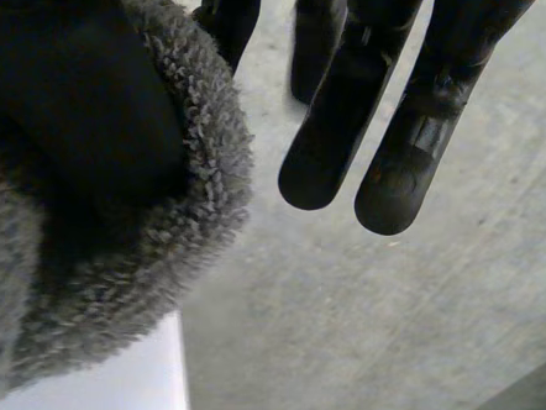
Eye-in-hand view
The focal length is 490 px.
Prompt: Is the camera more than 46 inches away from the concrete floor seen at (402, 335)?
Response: No

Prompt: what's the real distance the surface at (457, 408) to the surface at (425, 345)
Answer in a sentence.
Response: It's about 8.6 inches.

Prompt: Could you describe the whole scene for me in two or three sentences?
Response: Black, rounded robotic fingers reach down from the top of the view. On the left is a fluffy grey item with a dark area inside its curved edge, above a plain white surface. Behind them is a mottled grey surface that looks like a concrete floor.

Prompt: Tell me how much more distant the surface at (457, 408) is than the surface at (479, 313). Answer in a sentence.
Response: The gap is 5.0 inches.

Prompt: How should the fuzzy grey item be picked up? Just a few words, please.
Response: Gently pinch a fold of it.

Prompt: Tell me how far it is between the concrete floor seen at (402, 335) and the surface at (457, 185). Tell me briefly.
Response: Around 10.9 inches.

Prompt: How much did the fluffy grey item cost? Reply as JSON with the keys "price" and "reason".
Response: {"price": null, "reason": "The photo doesn't show what it cost, so I can't tell."}

